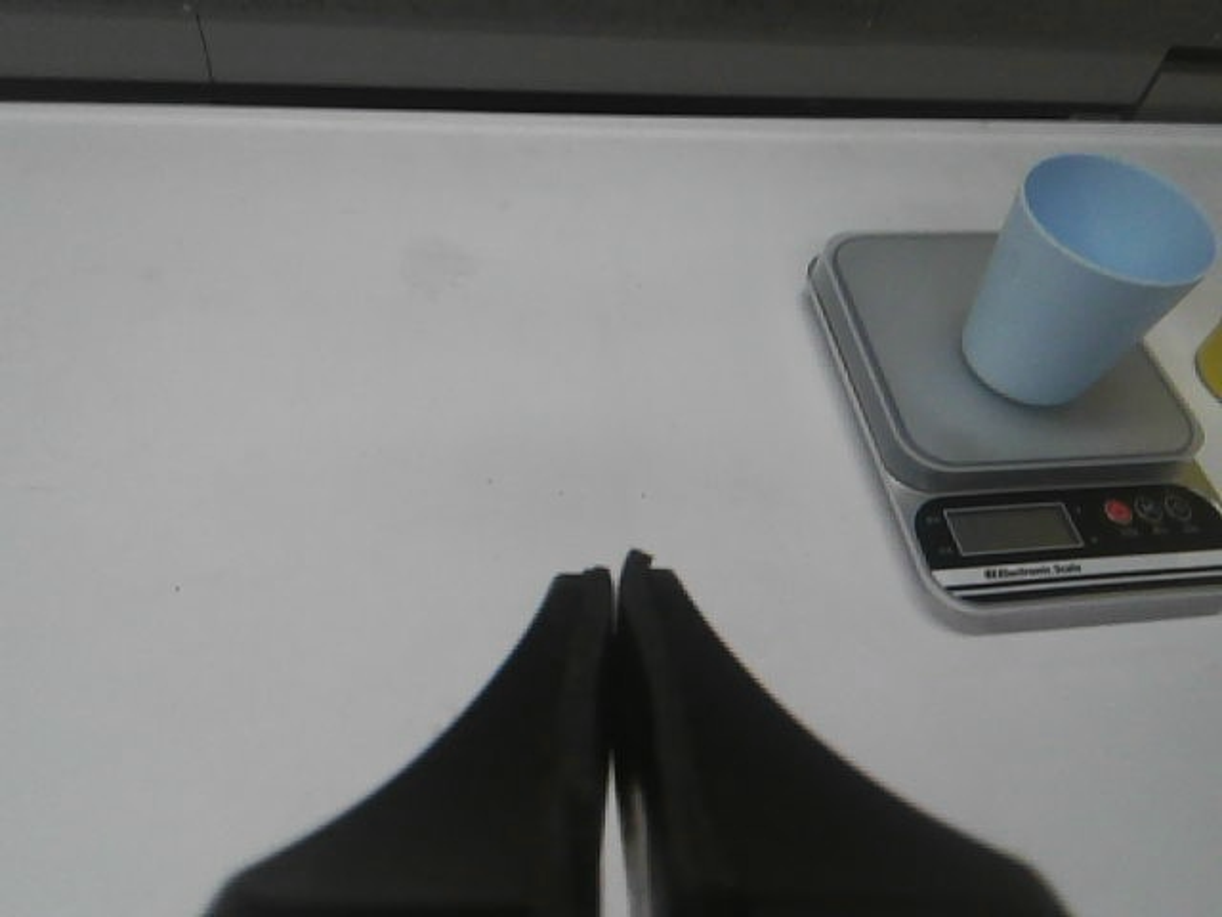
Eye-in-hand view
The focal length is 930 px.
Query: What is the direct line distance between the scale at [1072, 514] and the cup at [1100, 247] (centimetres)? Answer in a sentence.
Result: The 3D distance between the scale at [1072, 514] and the cup at [1100, 247] comes to 11.3 cm.
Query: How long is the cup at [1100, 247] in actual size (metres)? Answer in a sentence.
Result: Based on the photo, the length of the cup at [1100, 247] is estimated at 0.102 m.
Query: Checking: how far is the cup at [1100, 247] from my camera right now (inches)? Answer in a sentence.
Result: From the viewpoint of this photo, the cup at [1100, 247] is 15.7 in away.
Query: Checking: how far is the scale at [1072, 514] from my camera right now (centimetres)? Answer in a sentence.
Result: From the viewpoint of this photo, the scale at [1072, 514] is 39.2 cm away.
